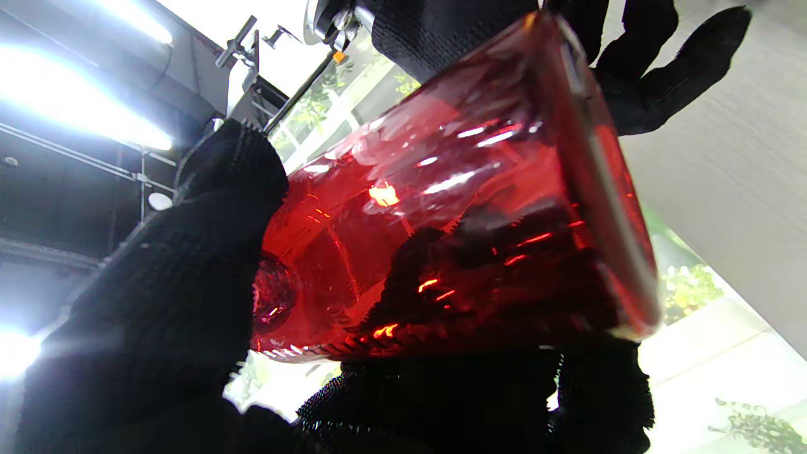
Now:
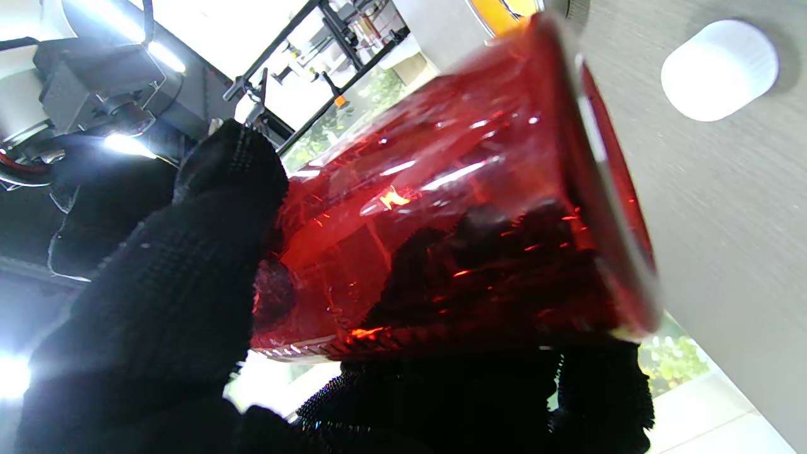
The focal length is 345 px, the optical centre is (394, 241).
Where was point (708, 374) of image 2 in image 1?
[723, 299]
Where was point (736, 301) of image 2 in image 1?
[759, 210]
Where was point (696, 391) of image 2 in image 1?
[711, 316]
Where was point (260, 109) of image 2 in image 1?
[253, 76]
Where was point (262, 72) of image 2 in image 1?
[253, 34]
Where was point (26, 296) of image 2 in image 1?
[42, 278]
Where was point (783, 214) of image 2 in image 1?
out of view
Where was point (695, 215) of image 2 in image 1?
[722, 121]
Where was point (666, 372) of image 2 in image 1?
[681, 300]
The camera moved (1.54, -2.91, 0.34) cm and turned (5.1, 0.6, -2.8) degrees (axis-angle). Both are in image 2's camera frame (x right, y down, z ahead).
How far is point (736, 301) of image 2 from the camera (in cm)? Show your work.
Match in image 1: (759, 210)
Lens distortion: small
With the camera's turn undone = (759, 210) rotated by (-5.1, -0.6, 2.8) degrees = (751, 258)
Disparity in y = 258 - 301 = -43 px
Pixels from centre = 258 - 241 = 17 px
Depth = (focal length * move down - pixels from centre * move ahead) / disparity = (345 * (-2.91) - 17 * 0.34) / (-43) = (-1003.95 - 5.78) / (-43) = -1009.73 / (-43) = 23.5 cm
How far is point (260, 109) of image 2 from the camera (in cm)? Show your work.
Match in image 1: (253, 76)
Lens distortion: small
With the camera's turn undone = (253, 76) rotated by (-5.1, -0.6, 2.8) degrees = (261, 105)
Disparity in y = 105 - 109 = -4 px, too small to triangulate
Depth: about 168.7 cm
